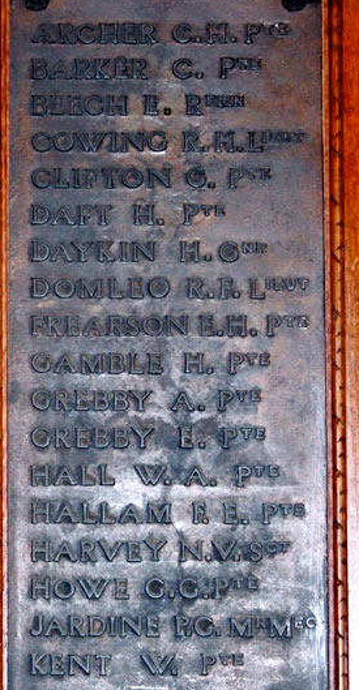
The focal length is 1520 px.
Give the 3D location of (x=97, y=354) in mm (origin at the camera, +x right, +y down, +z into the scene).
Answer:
(-240, 27, 4419)

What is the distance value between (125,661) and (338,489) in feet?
2.57

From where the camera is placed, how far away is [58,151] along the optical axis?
4.49 meters

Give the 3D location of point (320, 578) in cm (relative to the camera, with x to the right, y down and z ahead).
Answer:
(40, 67, 434)

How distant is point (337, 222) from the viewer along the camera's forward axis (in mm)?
4448

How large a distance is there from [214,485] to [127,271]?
2.22ft

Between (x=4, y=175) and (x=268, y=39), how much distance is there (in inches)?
34.8

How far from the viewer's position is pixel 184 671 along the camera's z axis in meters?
4.31

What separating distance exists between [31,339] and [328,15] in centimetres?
131

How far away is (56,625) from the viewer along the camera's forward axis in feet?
14.2

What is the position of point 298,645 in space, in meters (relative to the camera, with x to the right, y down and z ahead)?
(0.34, 0.85, 4.32)

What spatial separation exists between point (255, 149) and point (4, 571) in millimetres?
1435

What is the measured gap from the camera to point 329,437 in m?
4.38

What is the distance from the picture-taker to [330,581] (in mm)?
4334

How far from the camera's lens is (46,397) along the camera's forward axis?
4394 mm

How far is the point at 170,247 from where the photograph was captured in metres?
4.46

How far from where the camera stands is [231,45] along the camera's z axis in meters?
4.53

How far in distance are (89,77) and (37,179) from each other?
0.34 m
